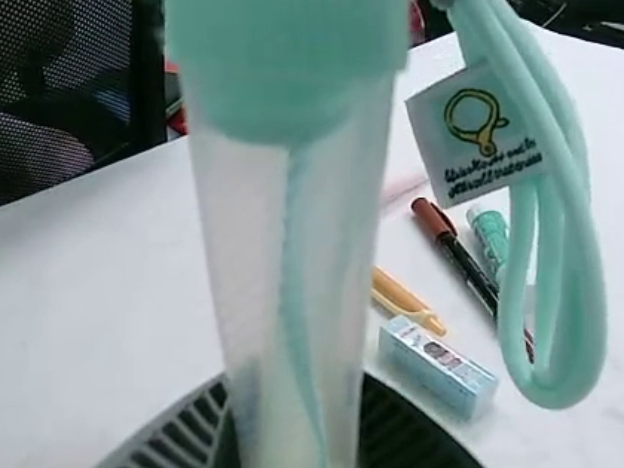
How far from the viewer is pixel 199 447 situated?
0.11 m

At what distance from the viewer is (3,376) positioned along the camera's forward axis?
1.052 feet

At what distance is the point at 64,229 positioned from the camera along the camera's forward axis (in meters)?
0.41

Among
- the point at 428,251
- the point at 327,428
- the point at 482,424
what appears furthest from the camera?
the point at 428,251

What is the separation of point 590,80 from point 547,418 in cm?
35.4

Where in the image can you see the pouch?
(284, 260)

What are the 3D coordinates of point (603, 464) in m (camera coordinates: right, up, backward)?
(0.116, -0.091, -0.265)

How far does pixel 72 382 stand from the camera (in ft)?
1.02

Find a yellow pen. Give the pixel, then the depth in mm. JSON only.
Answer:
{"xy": [406, 300], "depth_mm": 353}

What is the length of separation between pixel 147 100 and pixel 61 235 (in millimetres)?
276

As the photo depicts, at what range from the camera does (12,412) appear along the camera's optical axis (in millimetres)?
302

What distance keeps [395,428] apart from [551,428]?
19.5 centimetres

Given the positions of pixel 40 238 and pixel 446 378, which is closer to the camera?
pixel 446 378

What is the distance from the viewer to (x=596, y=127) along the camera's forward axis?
48.7cm

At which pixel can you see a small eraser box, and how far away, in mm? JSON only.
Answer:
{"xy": [437, 361], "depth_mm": 298}

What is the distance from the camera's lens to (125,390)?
0.30 m

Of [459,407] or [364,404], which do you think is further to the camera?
[459,407]

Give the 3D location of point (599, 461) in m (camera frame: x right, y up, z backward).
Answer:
(0.114, -0.090, -0.266)

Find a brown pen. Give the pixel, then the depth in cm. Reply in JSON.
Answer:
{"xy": [467, 269], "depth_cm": 37.1}

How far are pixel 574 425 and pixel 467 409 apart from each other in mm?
44

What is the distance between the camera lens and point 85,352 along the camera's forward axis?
325 mm
